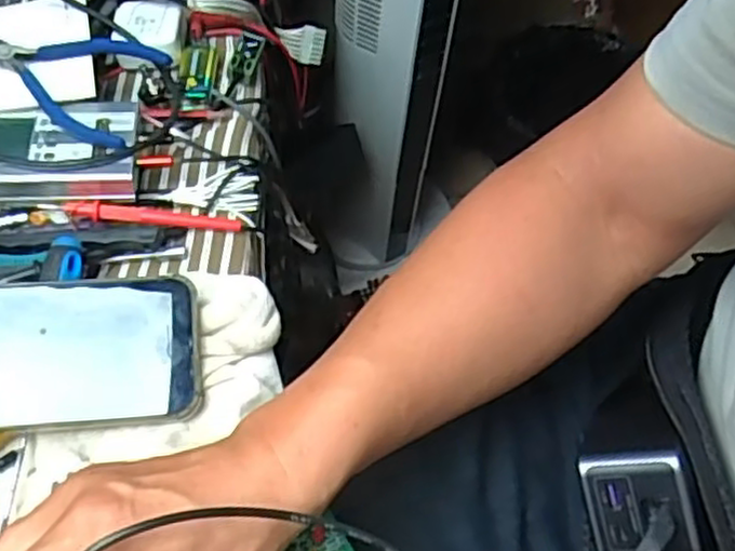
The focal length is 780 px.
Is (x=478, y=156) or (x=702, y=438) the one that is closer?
(x=702, y=438)

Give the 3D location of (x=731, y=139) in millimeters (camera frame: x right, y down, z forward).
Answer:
(150, -57, 331)

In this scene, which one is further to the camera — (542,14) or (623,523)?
(542,14)

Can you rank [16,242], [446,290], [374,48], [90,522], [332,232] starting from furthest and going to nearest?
[332,232] > [374,48] > [16,242] > [446,290] > [90,522]

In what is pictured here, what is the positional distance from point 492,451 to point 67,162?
0.999ft

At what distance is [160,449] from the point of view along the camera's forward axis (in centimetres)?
40.4

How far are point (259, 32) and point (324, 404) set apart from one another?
0.347 m

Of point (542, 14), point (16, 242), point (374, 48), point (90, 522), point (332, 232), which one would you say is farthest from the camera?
point (542, 14)

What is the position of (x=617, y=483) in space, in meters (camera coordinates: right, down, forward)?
(0.117, 0.097, 0.379)

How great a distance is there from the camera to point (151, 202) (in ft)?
1.593

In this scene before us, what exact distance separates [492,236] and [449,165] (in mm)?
891

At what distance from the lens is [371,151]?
40.25 inches

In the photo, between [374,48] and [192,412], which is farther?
[374,48]

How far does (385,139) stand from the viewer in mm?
978

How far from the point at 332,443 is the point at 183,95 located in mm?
298

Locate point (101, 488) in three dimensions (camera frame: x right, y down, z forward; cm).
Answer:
(-10.1, 8.1, 29.4)

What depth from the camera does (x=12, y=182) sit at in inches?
17.88

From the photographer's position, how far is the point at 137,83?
0.530m

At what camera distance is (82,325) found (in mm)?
409

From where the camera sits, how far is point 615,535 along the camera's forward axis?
0.384 meters

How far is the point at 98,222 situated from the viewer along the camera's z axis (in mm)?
470

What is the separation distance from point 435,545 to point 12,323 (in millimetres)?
260

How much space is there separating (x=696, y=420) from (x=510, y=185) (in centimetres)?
14.6
